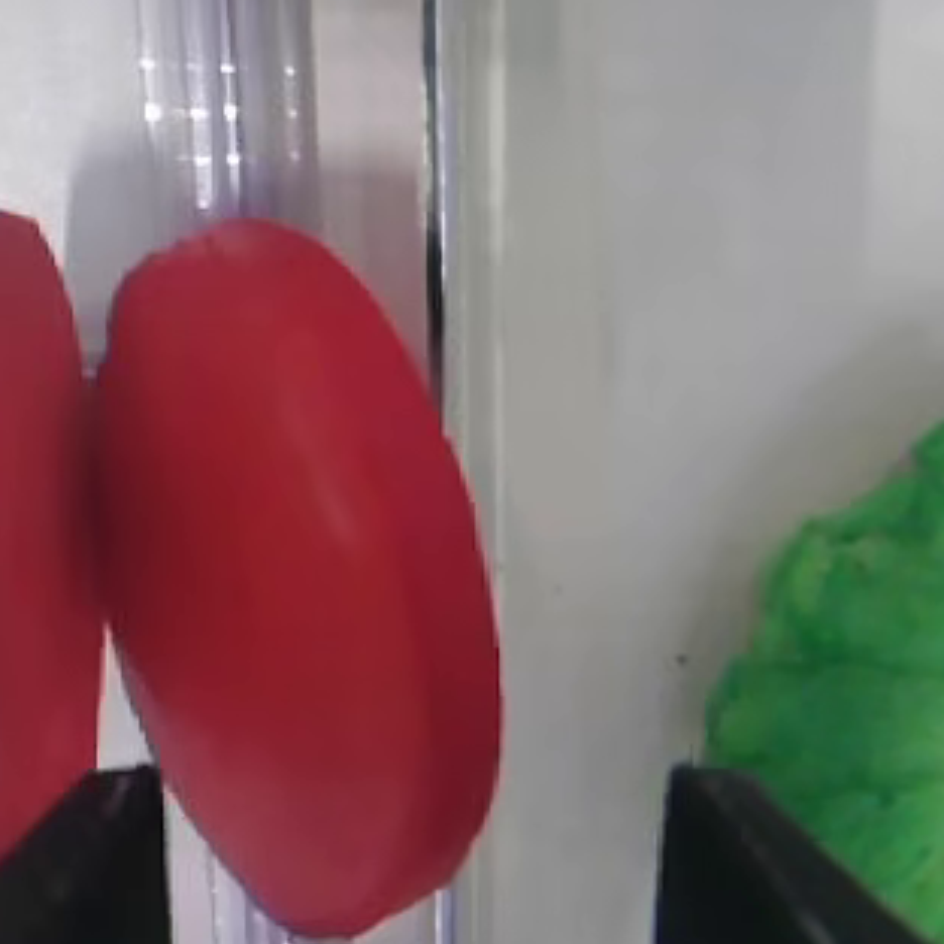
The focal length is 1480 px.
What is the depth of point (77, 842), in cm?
10.1
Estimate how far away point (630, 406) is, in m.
0.209
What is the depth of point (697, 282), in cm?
20.4
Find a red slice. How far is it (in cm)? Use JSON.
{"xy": [285, 521], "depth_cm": 14.0}
